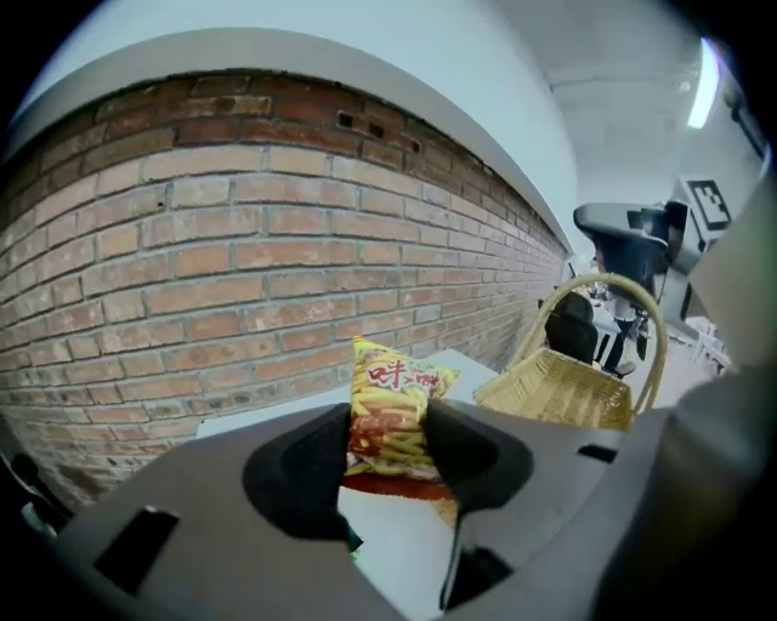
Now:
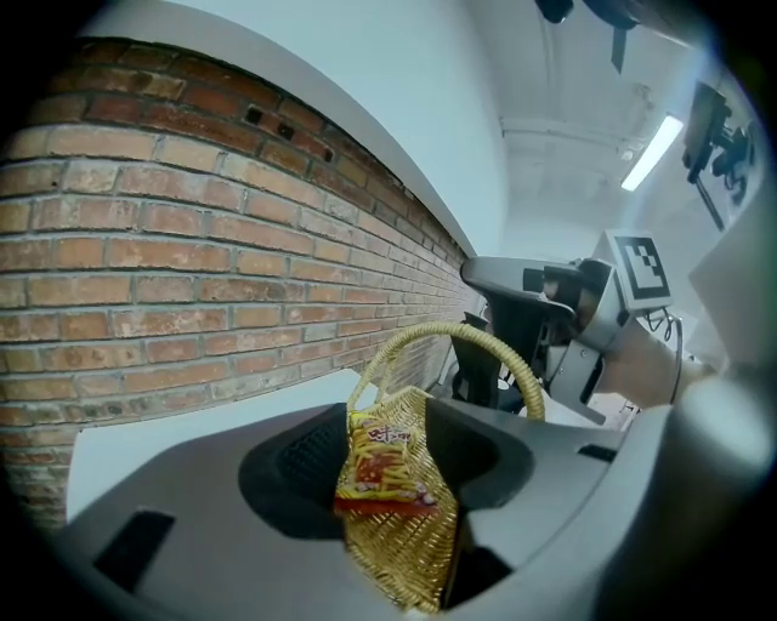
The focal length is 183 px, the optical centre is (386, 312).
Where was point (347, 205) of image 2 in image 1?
[440, 191]
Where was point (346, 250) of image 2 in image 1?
[445, 233]
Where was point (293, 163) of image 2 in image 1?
[390, 158]
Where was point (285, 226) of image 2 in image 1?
[395, 217]
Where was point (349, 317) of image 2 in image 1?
[450, 298]
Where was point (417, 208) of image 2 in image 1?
[496, 183]
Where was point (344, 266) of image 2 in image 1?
[444, 249]
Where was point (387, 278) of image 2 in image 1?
[480, 257]
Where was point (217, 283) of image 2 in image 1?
[345, 274]
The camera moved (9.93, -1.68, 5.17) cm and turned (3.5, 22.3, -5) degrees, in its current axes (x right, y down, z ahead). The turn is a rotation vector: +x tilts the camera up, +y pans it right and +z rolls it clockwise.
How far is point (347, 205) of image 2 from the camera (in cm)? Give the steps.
In image 1: (440, 191)
Lens distortion: too large to triangulate
Depth by eye: about 45.5 cm
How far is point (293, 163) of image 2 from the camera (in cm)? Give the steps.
In image 1: (390, 158)
Lens distortion: too large to triangulate
Depth by eye: about 30.2 cm
